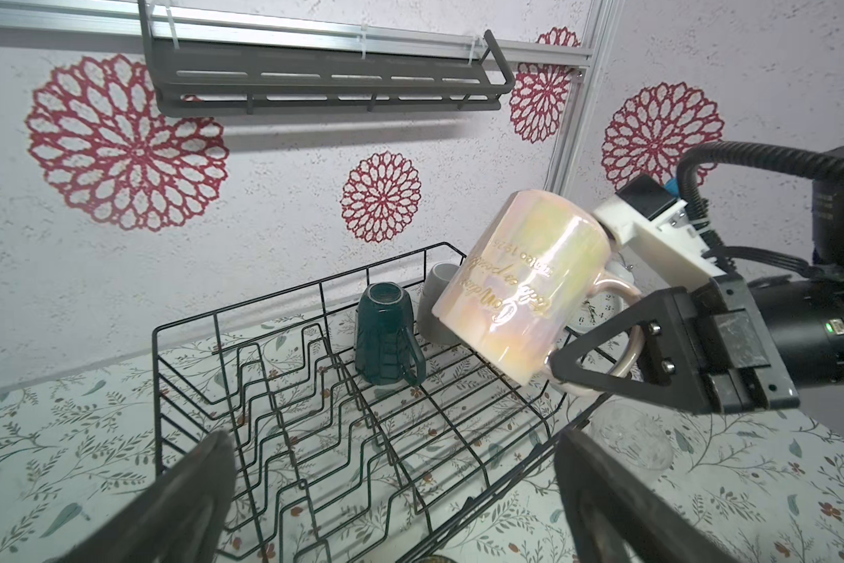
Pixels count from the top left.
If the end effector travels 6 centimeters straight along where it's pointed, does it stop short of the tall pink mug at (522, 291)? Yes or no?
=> yes
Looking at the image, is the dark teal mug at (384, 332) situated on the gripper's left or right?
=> left
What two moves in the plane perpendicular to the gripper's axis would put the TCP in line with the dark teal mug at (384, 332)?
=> left by 2.6 centimeters and down by 18.6 centimeters
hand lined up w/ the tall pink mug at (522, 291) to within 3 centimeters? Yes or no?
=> no
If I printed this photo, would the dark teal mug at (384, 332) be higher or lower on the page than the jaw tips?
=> higher
